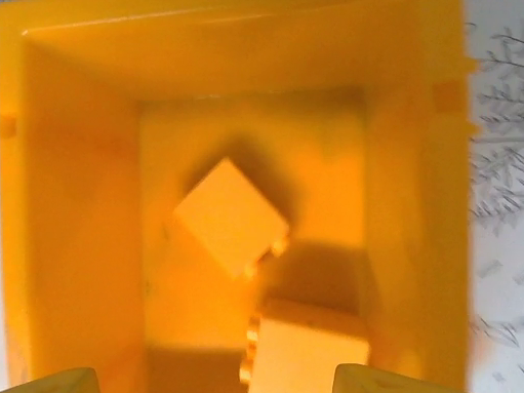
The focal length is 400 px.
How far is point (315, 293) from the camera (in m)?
0.17
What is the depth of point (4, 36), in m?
0.11
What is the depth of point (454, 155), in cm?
8.9
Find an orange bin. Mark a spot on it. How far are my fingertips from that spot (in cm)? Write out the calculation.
Where the fingertips would meet: at (216, 384), depth ~ 9.3 cm
Orange bin: at (327, 88), depth ~ 16.2 cm
Forward = object depth - fingertip depth = 16.2 - 9.3 = 6.9 cm
Right of the fingertips ~ 4.6 cm
Down from the fingertips ~ -9.4 cm
Total distance = sqrt(forward**2 + right**2 + down**2) = sqrt(6.9**2 + 4.6**2 + (-9.4)**2) = 12.5 cm
